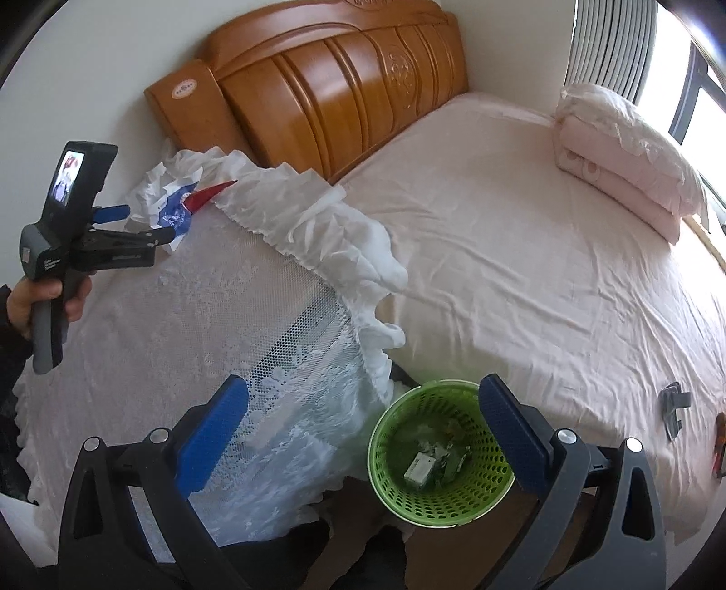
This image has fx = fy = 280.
Q: camera to the green perforated bin distance pls
(Use "absent" if it's out of view.)
A: Approx. 44 centimetres.
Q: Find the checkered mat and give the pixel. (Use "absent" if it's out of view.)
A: absent
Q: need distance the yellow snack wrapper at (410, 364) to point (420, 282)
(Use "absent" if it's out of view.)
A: absent
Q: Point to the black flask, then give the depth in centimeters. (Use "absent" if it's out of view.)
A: absent
